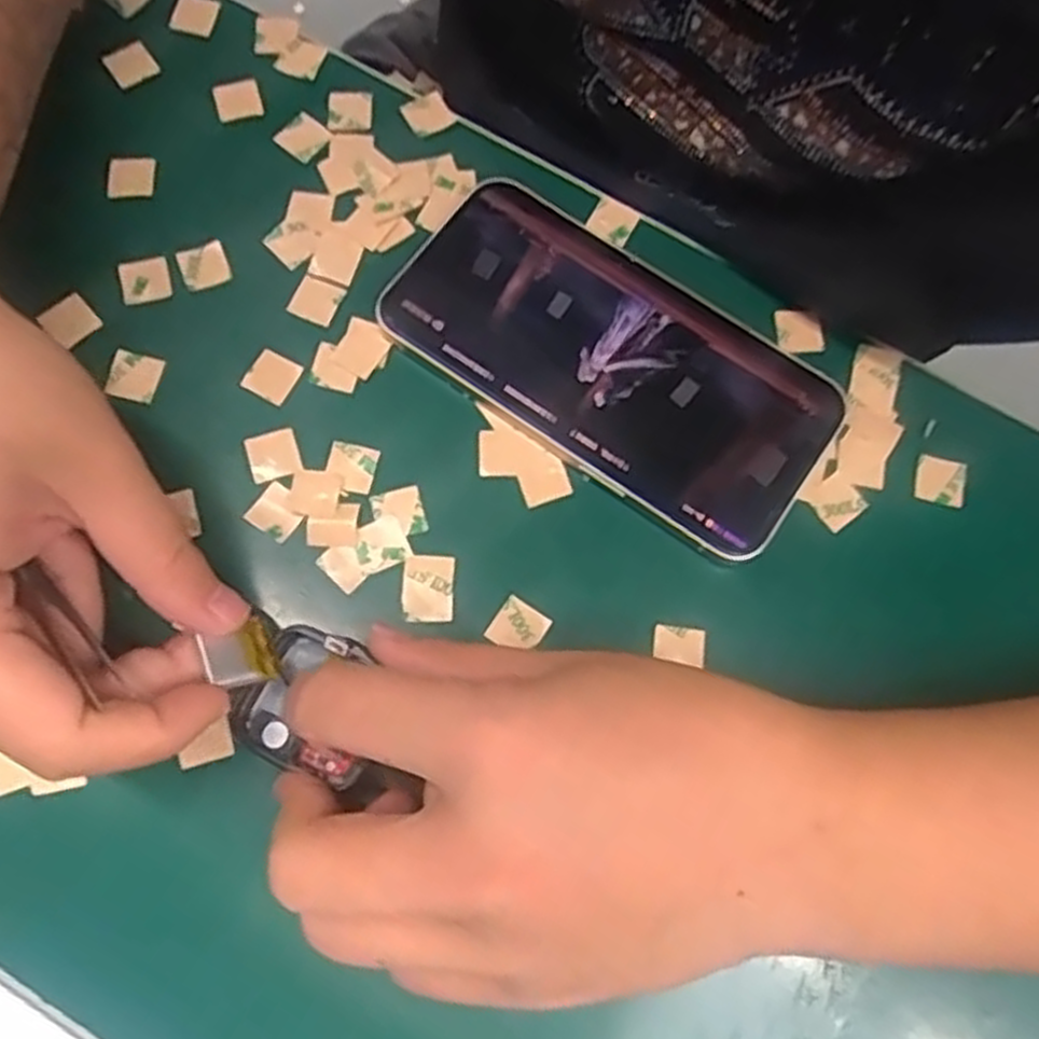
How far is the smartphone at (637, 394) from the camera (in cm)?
28.1
